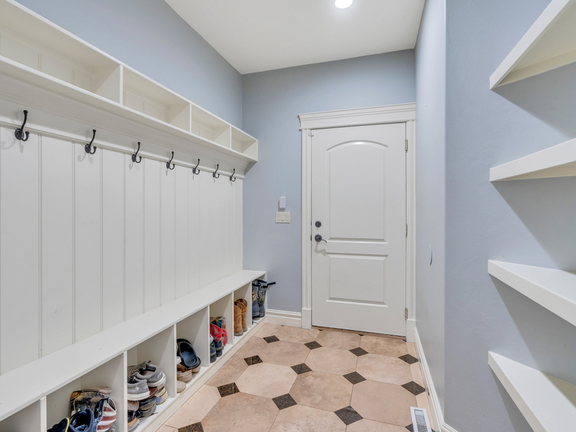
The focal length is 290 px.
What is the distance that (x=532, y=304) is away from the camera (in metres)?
1.00

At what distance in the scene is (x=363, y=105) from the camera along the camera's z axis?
2.73 metres

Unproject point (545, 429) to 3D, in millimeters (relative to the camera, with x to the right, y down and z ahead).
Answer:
(600, 496, 682)

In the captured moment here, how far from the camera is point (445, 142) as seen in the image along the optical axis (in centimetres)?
131

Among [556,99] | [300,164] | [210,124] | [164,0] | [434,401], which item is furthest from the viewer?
[300,164]

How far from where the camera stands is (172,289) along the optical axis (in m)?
2.00

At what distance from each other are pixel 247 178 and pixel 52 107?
1.90 metres

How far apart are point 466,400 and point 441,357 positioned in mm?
227

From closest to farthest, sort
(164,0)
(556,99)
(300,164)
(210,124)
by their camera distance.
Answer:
(556,99) < (164,0) < (210,124) < (300,164)

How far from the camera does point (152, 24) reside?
74.3 inches

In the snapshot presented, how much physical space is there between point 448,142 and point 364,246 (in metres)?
1.56

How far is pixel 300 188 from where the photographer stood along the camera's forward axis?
289cm

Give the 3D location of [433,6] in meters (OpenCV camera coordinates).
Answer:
(0.81, -1.17, 1.64)

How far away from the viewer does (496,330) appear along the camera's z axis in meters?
1.11

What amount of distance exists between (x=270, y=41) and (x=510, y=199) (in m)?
2.21

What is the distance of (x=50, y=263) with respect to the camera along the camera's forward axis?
1.28m

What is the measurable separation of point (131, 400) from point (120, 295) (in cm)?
53

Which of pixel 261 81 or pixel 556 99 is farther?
pixel 261 81

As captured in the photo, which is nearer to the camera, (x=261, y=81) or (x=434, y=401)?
(x=434, y=401)

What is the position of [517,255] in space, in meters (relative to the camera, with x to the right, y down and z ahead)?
(0.82, 0.14, 1.05)

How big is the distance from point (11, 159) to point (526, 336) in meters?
2.03

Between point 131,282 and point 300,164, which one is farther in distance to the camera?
point 300,164

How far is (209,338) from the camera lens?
1999 mm
